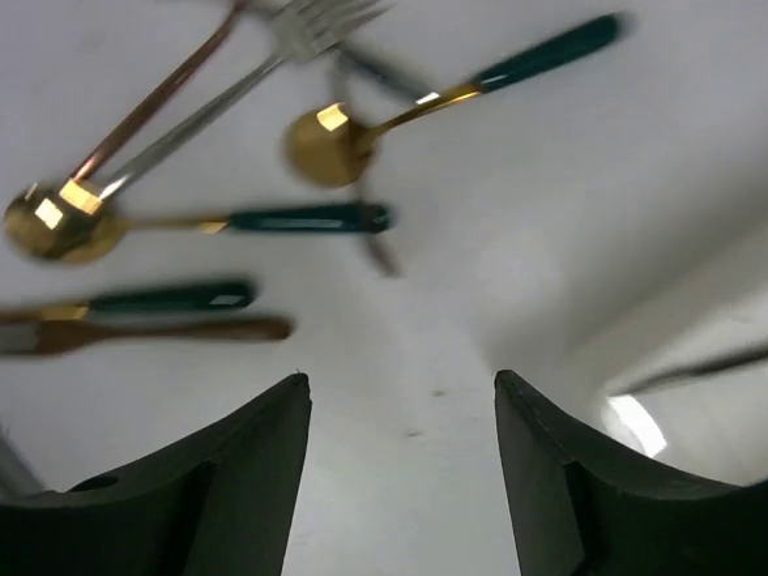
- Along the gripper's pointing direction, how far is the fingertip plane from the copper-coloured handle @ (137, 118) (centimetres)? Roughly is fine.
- 16 centimetres
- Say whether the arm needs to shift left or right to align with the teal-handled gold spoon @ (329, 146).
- left
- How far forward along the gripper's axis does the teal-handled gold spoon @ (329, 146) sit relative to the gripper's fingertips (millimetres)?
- 149 millimetres
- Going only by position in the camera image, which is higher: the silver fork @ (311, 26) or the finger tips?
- the silver fork @ (311, 26)
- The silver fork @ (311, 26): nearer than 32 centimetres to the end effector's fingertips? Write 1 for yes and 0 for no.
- 1
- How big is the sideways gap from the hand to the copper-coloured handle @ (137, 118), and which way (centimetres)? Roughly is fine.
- left 14 centimetres
